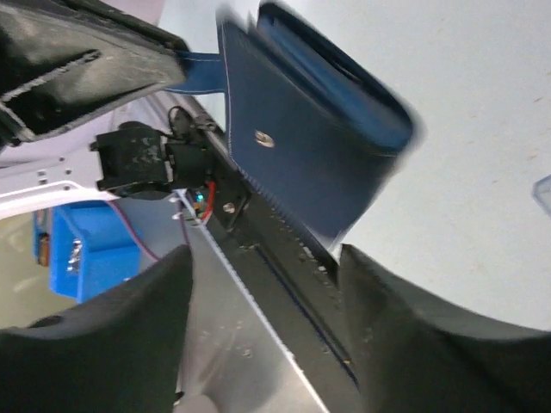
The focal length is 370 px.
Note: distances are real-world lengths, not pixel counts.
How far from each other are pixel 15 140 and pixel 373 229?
294 mm

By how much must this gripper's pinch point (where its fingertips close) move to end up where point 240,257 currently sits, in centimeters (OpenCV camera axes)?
(-4.3, 5.1, 34.8)

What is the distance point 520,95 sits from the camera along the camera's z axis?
0.881 ft

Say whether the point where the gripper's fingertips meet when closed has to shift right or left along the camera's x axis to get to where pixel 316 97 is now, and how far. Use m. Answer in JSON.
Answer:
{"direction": "right", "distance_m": 0.019}

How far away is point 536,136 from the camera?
26.4 centimetres

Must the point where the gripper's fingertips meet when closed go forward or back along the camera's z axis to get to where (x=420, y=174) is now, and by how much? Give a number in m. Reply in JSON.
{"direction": "forward", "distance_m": 0.175}

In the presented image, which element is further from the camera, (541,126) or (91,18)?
(541,126)

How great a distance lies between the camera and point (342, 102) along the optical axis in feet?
0.430

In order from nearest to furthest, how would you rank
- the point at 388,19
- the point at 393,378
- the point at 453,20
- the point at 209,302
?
1. the point at 393,378
2. the point at 453,20
3. the point at 388,19
4. the point at 209,302

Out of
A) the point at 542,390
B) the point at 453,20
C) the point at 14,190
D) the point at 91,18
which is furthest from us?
the point at 14,190

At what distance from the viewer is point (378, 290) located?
0.321 ft

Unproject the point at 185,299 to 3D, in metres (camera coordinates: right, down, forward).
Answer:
(-0.032, 0.034, 0.132)

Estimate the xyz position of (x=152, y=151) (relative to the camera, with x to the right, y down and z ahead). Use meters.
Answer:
(-0.145, -0.064, 0.434)

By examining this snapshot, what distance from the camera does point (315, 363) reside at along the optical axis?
0.422 m

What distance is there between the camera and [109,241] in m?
0.642

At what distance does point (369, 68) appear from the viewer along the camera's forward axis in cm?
34.8

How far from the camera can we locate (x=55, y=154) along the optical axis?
1.375 feet

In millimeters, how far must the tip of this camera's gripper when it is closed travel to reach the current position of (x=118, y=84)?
98

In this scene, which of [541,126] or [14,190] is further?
[14,190]

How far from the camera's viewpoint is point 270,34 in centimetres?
13.2

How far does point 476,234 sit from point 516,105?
0.100 metres

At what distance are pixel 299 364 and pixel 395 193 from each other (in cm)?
23.7

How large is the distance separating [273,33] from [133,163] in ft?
1.092

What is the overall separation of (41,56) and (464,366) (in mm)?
182

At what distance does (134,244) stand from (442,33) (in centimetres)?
58.6

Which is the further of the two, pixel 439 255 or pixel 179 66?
pixel 439 255

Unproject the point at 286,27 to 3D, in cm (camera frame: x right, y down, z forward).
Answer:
(0.4, -6.4, 13.1)
